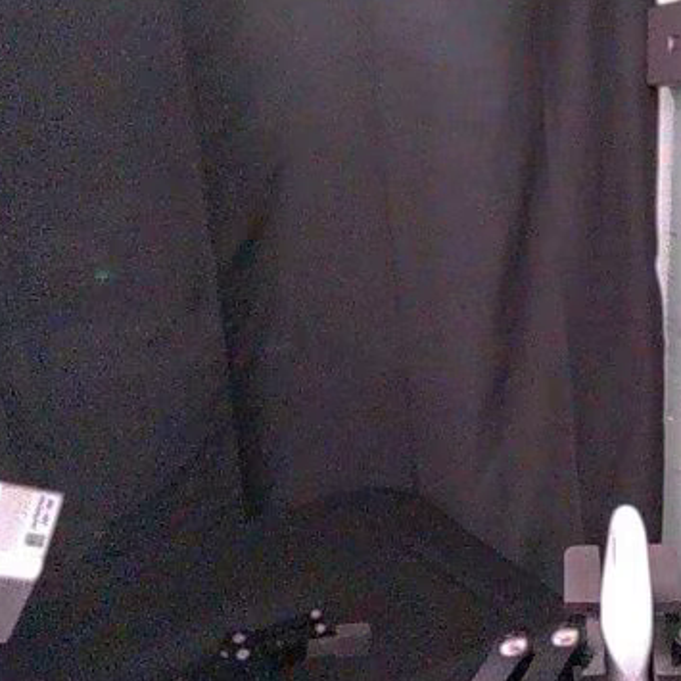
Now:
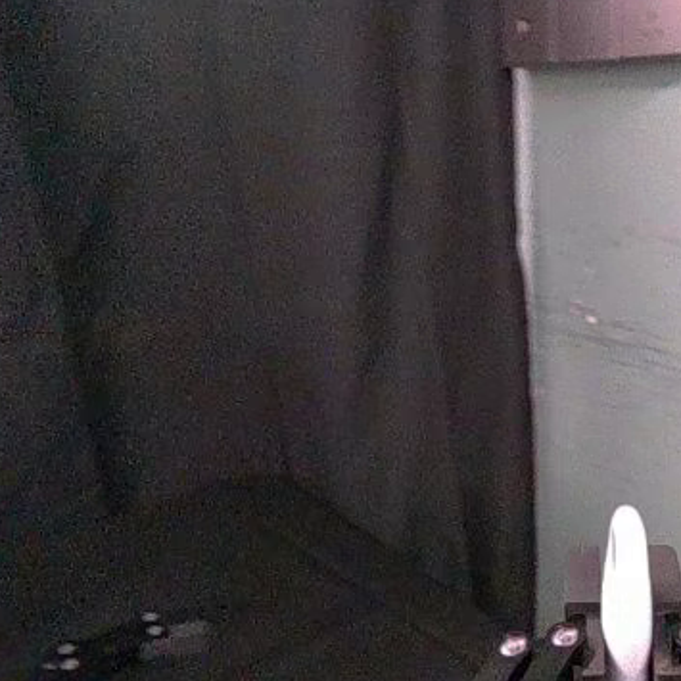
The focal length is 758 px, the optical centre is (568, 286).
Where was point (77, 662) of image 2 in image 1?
[248, 652]
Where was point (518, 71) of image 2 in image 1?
[664, 89]
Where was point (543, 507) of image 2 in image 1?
[669, 538]
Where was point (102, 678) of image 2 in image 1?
[273, 670]
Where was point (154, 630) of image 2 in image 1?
[319, 627]
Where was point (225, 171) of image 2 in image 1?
[375, 180]
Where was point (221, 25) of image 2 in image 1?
[380, 38]
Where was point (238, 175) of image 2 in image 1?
[387, 184]
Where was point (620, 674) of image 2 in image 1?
moved
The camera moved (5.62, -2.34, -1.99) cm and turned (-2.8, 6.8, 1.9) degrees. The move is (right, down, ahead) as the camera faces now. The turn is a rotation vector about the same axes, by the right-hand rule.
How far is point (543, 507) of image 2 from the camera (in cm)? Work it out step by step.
Same point in image 1: (669, 538)
Lens distortion: small
With the camera's turn undone = (669, 538) rotated by (2.8, -6.8, -1.9) degrees = (585, 493)
Parallax in x = 585 - 543 = 42 px
Pixels from centre = 585 - 568 = 17 px
Depth = (focal length × move right - pixels from centre × move ahead) / parallax = (758 × 5.62 - 17 × (-1.99)) / 42 = (4259.96 - (-33.83)) / 42 = 4293.79 / 42 = 102.2 cm
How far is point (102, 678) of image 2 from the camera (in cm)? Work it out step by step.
Same point in image 1: (273, 670)
Lens distortion: small
With the camera's turn undone = (273, 670) rotated by (2.8, -6.8, -1.9) degrees = (186, 655)
Parallax in x = 186 - 102 = 84 px
Pixels from centre = 186 - 568 = -382 px
Depth = (focal length × move right - pixels from centre × move ahead) / parallax = (758 × 5.62 - (-382) × (-1.99)) / 84 = (4259.96 - 760.18) / 84 = 3499.78 / 84 = 41.7 cm
